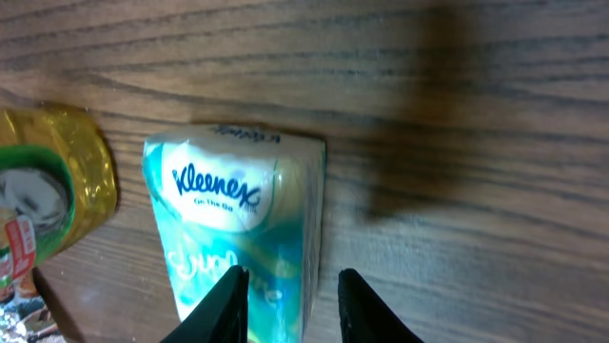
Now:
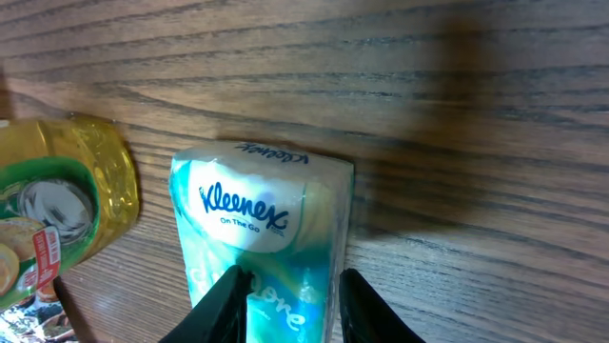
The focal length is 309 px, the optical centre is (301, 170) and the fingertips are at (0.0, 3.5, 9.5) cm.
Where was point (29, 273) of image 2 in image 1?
[4, 263]
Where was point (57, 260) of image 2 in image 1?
[32, 250]
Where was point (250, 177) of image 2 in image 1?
[222, 157]
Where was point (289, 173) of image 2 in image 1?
[260, 152]
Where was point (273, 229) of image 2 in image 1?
[246, 206]
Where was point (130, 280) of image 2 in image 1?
[112, 271]
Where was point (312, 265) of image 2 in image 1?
[286, 241]
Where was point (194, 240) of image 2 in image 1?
[170, 223]
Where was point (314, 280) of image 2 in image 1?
[288, 256]
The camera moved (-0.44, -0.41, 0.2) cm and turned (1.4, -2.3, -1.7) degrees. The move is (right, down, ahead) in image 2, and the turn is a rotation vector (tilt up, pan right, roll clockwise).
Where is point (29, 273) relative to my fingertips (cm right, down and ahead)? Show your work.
Match in image 1: (4, 263)
Lens distortion: small, but the shift is too small to rely on once the turn is undone
Depth ≈ 10.4 cm
Right of the camera = (x − centre x) × depth / focal length = (29 − 301) × 10.4 / 309 = -9.2 cm
Down from the camera = (y − centre y) × depth / focal length = (273 − 170) × 10.4 / 309 = 3.5 cm
From the fingertips = (right, down, depth) − fingertips = (-9.2, 3.5, 10.4) − (0.0, 3.5, 9.5) = (-9.2, 0.0, 0.9) cm
Between the fingers? no
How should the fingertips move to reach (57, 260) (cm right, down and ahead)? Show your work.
Match in image 1: (32, 250)
Lens distortion: small
Corrected for the turn = (32, 250) rotated by (-1.4, 2.3, 1.7) degrees = (49, 248)
Parallax in y = 248 − 260 = -12 px
Pixels from centre = 248 − 170 = 78 px
Depth = (focal length × move down − pixels from centre × move ahead) / parallax = (309 × (-0.41) − 78 × 0.2) / (-12) = (-126.69 − 15.6) / (-12) = -142.29 / (-12) = 11.9 cm
Right of the camera = (x − centre x) × depth / focal length = (57 − 301) × 11.9 / 309 = -9.4 cm
Down from the camera = (y − centre y) × depth / focal length = (260 − 170) × 11.9 / 309 = 3.5 cm
From the fingertips = (right, down, depth) − fingertips = (-9.4, 3.5, 11.9) − (0.0, 3.5, 9.5) = (-9.4, 0.0, 2.4) cm
Between the fingers? no
